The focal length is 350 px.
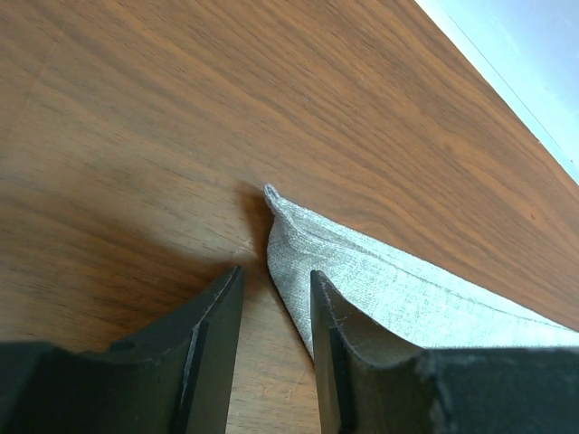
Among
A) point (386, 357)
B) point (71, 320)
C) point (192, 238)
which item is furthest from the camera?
point (192, 238)

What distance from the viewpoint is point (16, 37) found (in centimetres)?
11.3

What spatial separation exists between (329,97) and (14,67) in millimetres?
126

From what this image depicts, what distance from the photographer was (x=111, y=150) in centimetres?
12.7

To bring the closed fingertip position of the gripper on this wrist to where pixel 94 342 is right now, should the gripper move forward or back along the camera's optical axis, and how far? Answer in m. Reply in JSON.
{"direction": "back", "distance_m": 0.023}

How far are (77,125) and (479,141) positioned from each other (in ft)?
0.77

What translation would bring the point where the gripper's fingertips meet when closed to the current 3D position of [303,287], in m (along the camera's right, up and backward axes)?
(0.012, -0.007, -0.014)

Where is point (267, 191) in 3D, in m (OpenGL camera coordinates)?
(-0.012, 0.013, -0.156)

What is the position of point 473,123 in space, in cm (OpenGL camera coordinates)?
(12.1, 6.5, -23.7)

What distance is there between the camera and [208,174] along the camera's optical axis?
14.6cm

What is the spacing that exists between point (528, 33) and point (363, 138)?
163 mm

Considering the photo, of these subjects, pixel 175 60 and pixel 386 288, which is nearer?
pixel 175 60

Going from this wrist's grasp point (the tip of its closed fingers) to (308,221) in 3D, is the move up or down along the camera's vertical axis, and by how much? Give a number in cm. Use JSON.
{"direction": "up", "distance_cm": 2.4}

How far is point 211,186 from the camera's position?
0.480 feet

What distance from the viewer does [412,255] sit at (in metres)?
0.21

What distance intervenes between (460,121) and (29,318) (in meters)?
0.25

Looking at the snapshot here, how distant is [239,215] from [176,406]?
96 mm

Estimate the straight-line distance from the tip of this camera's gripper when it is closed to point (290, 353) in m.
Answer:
0.04

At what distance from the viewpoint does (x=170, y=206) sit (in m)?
0.14

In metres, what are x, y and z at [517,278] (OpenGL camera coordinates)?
(0.171, -0.045, -0.269)

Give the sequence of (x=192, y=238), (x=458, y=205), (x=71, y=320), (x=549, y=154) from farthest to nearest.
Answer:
(x=549, y=154) > (x=458, y=205) > (x=192, y=238) > (x=71, y=320)

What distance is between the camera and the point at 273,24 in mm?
160

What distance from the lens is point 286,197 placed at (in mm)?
165

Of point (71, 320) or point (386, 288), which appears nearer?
point (71, 320)

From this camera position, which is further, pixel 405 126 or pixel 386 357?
pixel 405 126

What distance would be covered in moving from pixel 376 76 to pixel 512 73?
0.496 feet

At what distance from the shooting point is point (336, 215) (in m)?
0.18
